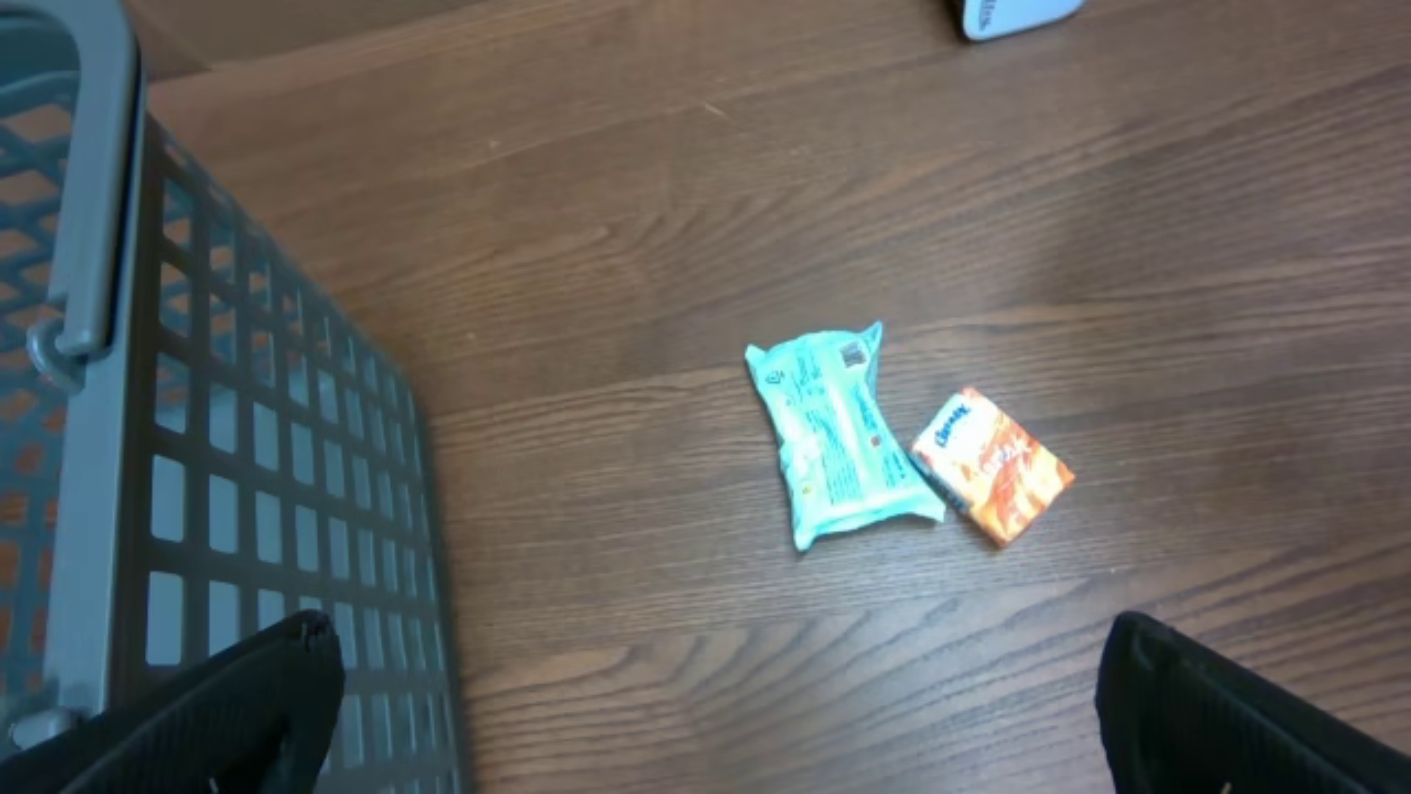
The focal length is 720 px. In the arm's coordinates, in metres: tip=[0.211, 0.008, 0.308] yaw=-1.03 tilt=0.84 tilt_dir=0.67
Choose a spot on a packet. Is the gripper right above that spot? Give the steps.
Packet: at (854, 481)
Spot straight below the gripper: (786, 670)
Gap right in the picture ≈ 0.041 m
Gap up in the picture ≈ 0.098 m
Picture right, in the arm's axes = (cos(yaw), sin(yaw)) = (cos(-1.03), sin(-1.03)) = (0.515, -0.857)
Picture up, in the arm's axes = (-sin(yaw), cos(yaw)) = (0.857, 0.515)
Move = gap right × picture right + gap up × picture up = 0.041 × (0.515, -0.857) + 0.098 × (0.857, 0.515) = (0.105, 0.015) m
Target = tip + move = (0.211, 0.008) + (0.105, 0.015) = (0.316, 0.023) m
Distance to move = √(0.105² + 0.015²) = 0.106 m
Lined up (within 0.02 m)? 0.106 ≥ 0.02, so no
